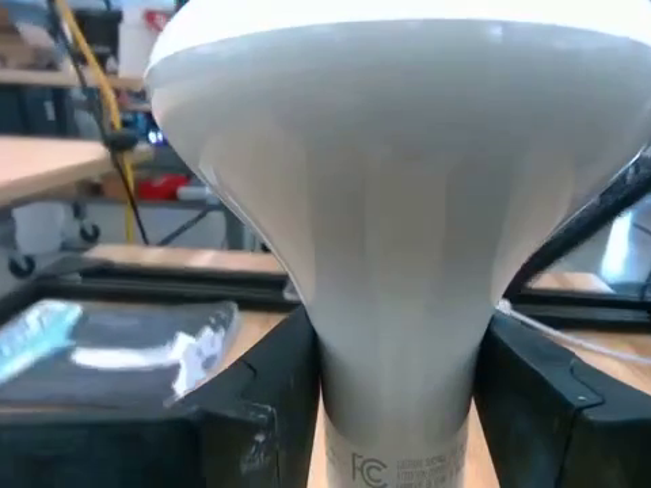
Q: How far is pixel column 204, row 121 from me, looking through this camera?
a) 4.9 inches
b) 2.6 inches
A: b
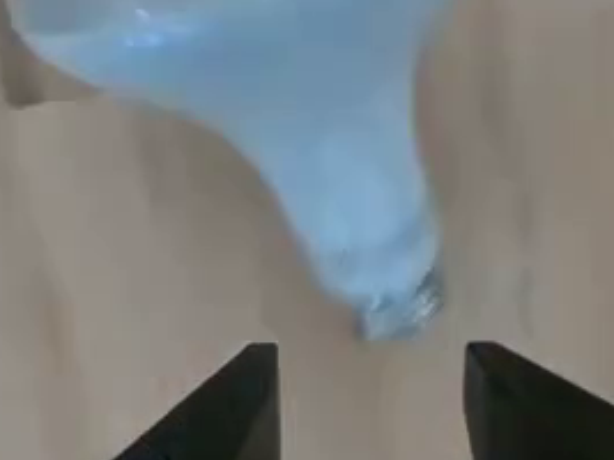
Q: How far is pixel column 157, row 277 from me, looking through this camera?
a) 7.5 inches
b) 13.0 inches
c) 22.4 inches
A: a
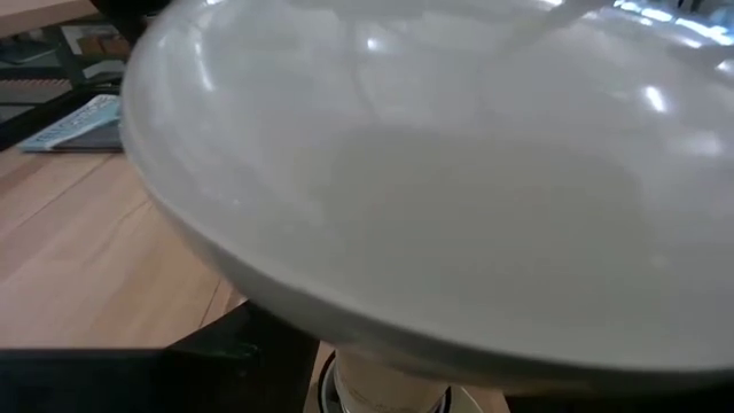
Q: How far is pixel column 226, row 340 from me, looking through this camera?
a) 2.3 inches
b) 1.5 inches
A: a
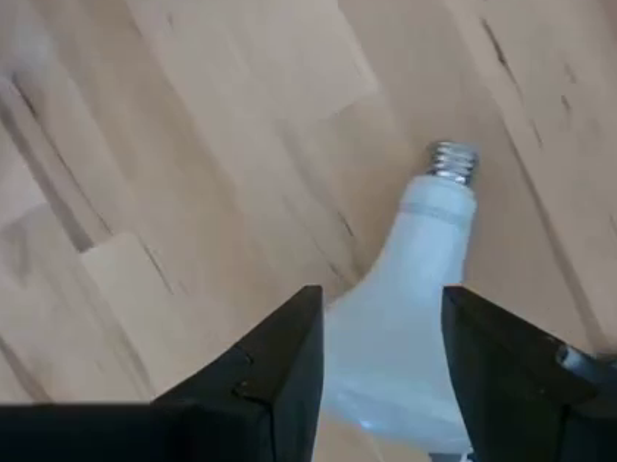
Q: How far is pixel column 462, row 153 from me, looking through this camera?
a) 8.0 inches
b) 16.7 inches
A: a
